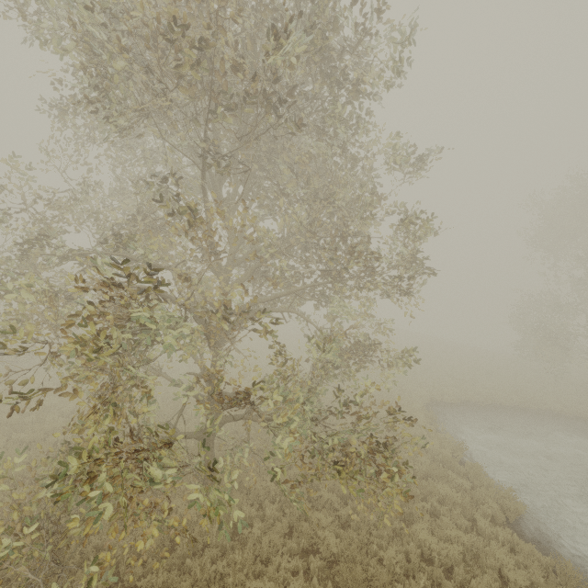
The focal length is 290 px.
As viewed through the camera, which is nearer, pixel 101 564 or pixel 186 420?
pixel 101 564

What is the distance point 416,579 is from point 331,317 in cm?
664

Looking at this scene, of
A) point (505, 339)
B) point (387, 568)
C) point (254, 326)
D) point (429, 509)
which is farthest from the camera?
point (505, 339)

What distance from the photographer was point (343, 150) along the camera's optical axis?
23.7 ft

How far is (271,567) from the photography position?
663 centimetres

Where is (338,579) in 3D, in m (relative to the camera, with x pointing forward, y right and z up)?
(6.51, 0.99, -6.32)

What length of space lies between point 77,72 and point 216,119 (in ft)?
14.8

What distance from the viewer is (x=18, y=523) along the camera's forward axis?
4648mm

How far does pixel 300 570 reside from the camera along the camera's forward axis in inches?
269

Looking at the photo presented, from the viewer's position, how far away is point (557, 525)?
9398 millimetres

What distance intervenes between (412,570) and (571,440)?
46.3 feet

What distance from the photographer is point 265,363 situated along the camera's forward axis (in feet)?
71.5

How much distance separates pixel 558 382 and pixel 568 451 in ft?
39.4

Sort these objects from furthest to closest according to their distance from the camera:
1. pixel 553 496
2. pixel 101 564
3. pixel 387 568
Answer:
pixel 553 496
pixel 387 568
pixel 101 564

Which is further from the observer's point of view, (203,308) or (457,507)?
(457,507)

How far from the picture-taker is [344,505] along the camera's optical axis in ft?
28.7

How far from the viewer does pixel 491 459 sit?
12805 mm

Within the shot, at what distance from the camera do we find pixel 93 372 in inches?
187

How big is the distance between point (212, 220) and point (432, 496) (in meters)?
10.8

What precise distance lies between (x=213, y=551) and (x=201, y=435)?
100 inches

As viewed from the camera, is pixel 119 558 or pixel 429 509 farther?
pixel 429 509

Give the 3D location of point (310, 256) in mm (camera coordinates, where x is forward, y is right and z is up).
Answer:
(8500, 465, 1076)
